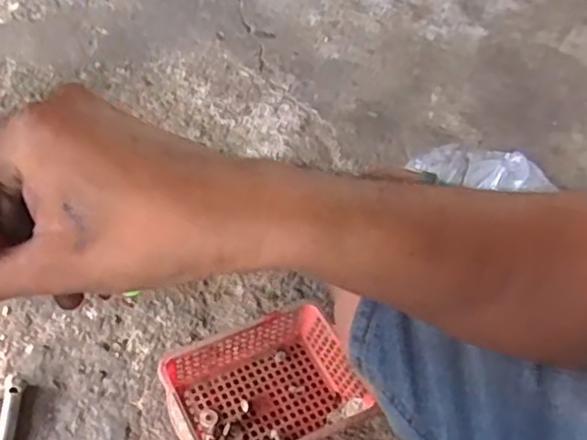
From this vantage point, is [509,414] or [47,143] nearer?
[47,143]

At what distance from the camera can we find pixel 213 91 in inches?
43.21

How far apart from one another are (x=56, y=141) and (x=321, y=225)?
11.3 centimetres

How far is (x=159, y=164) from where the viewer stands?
0.816ft

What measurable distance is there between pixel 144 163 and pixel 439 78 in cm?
101.9

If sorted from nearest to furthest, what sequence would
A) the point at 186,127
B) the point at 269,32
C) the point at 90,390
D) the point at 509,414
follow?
1. the point at 509,414
2. the point at 90,390
3. the point at 186,127
4. the point at 269,32

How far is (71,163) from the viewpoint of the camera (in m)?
0.234

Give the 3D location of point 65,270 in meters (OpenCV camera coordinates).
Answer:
(-0.091, 0.020, 0.240)

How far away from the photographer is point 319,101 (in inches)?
44.18

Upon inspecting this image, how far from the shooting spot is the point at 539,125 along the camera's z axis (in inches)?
45.15

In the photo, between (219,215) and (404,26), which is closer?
(219,215)

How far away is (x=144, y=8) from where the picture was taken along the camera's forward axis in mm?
1197

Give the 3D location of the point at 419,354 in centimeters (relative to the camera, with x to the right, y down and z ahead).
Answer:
(8.4, 9.3, 44.6)

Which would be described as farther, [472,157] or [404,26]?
[404,26]

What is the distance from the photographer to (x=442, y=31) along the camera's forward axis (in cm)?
127.4

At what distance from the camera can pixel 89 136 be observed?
24.3 cm

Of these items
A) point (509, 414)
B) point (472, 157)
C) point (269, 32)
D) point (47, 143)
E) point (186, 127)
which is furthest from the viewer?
point (269, 32)

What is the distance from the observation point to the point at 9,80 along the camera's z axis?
3.400 feet

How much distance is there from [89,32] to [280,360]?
0.711 m

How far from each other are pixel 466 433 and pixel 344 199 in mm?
224

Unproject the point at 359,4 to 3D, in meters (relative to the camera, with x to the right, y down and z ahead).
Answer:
(0.119, -0.417, 1.278)

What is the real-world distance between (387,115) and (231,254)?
0.915m

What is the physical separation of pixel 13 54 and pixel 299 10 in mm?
543
